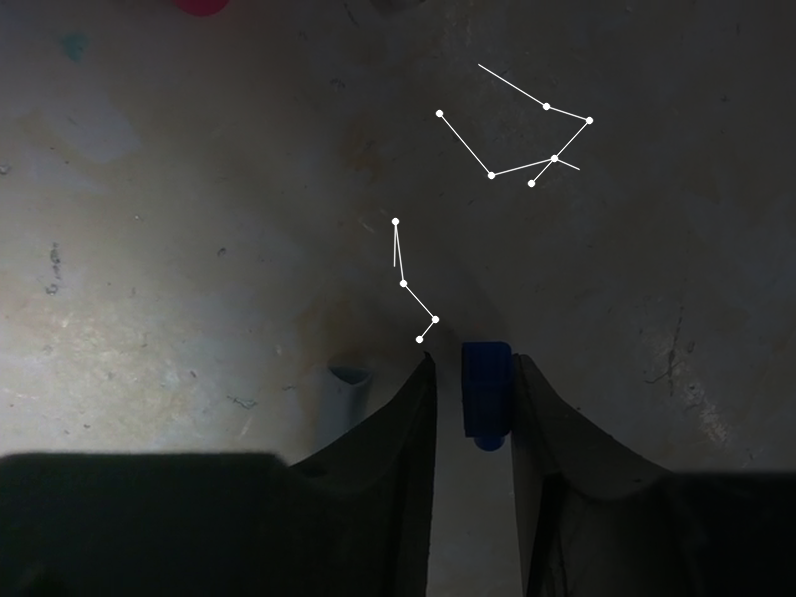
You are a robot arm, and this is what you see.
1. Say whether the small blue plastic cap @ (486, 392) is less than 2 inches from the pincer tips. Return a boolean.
true
